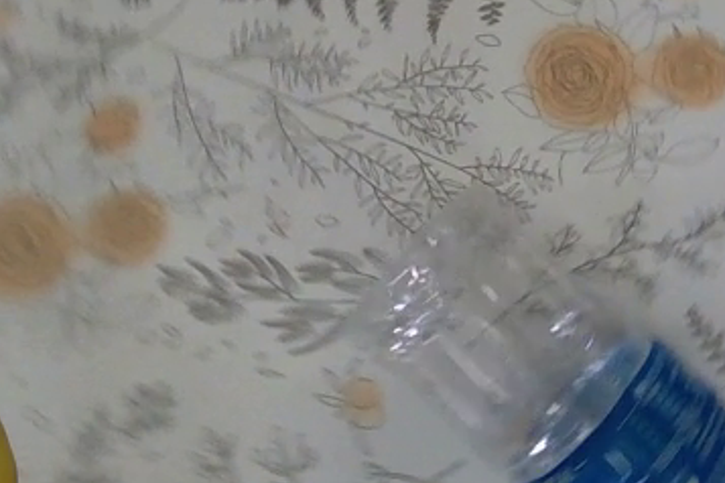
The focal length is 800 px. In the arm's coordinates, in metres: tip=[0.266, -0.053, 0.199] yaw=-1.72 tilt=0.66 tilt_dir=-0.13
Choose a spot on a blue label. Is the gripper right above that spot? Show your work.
Blue label: at (671, 477)
Spot straight below the gripper: (411, 363)
Gap right in the picture ≈ 0.075 m
Gap up in the picture ≈ -0.032 m
Picture right, in the arm's axes = (cos(yaw), sin(yaw)) = (cos(-1.72), sin(-1.72)) = (-0.149, -0.989)
Picture up, in the arm's axes = (-sin(yaw), cos(yaw)) = (0.989, -0.149)
Move = gap right * picture right + gap up * picture up = 0.075 * (-0.149, -0.989) + (-0.032) * (0.989, -0.149) = (-0.043, -0.069) m
Goal = tip + move = (0.266, -0.053) + (-0.043, -0.069) = (0.223, -0.122) m
Distance to move = sqrt((-0.043)^2 + (-0.069)^2) = 0.081 m
Lined up (within 0.02 m)? 0.081 >= 0.02, so no
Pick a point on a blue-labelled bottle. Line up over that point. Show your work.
Blue-labelled bottle: at (618, 447)
Spot straight below the gripper: (411, 363)
Gap right in the picture ≈ 0.060 m
Gap up in the picture ≈ -0.024 m
Picture right, in the arm's axes = (cos(yaw), sin(yaw)) = (cos(-1.72), sin(-1.72)) = (-0.149, -0.989)
Picture up, in the arm's axes = (-sin(yaw), cos(yaw)) = (0.989, -0.149)
Move = gap right * picture right + gap up * picture up = 0.060 * (-0.149, -0.989) + (-0.024) * (0.989, -0.149) = (-0.033, -0.056) m
Goal = tip + move = (0.266, -0.053) + (-0.033, -0.056) = (0.233, -0.109) m
Distance to move = sqrt((-0.033)^2 + (-0.056)^2) = 0.065 m
Lined up before moving (within 0.02 m)? 0.065 >= 0.02, so no
